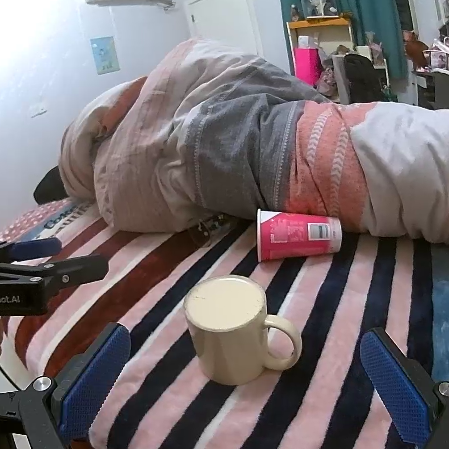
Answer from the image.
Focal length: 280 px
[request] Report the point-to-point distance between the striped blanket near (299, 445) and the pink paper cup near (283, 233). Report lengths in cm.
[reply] 28.0 cm.
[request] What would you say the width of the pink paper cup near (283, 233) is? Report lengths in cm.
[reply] 6.3 cm.
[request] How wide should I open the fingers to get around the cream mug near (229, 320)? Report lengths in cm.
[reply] 8.3 cm.
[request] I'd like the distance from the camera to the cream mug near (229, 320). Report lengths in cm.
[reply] 24.1 cm.
